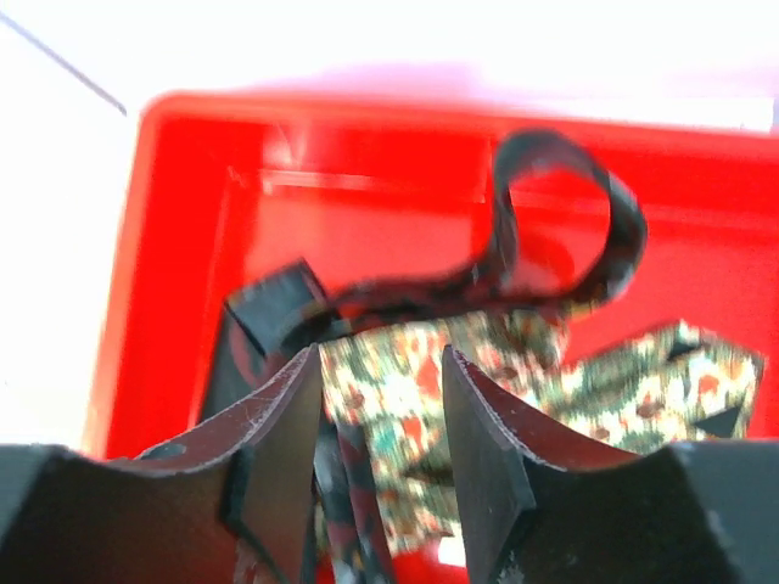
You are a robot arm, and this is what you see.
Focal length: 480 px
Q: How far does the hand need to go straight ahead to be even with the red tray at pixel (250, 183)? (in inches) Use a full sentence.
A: Moving straight along its axis, the tool tip reaches the level of the red tray at pixel (250, 183) after 7.2 in.
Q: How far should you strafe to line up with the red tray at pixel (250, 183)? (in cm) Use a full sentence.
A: The arm's lateral step to align the jaws with the red tray at pixel (250, 183) is 8.9 cm left.
